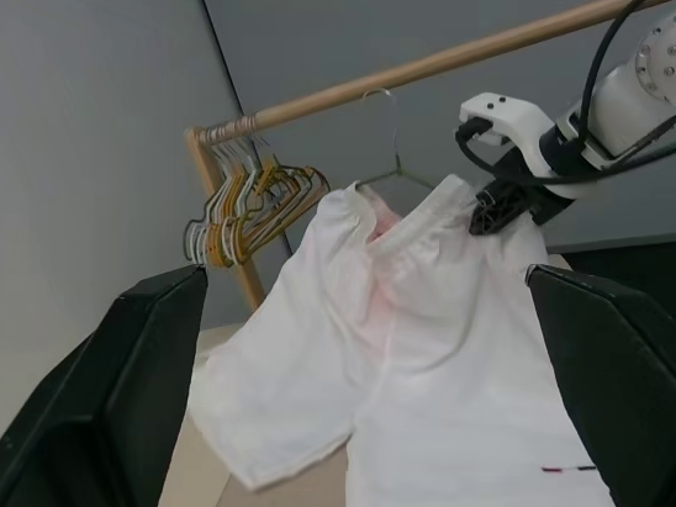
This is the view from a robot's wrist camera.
[request] How far into the scene is the point at (347, 445), counting from the camera (millimeters)?
[reply] 435
[request] Report the depth value at the point at (355, 501). Measure in millimeters.
[reply] 371
[request] Depth reading at the point at (610, 423) (millimeters)?
[reply] 78
[request] The point at (580, 163) and the point at (347, 445): distance (millimeters)?
[reply] 303
[request] How far into the scene is the point at (580, 163), counting from the camera (millimeters)?
[reply] 363
[request] Depth reading at the point at (383, 294) (millimeters)?
[reply] 488
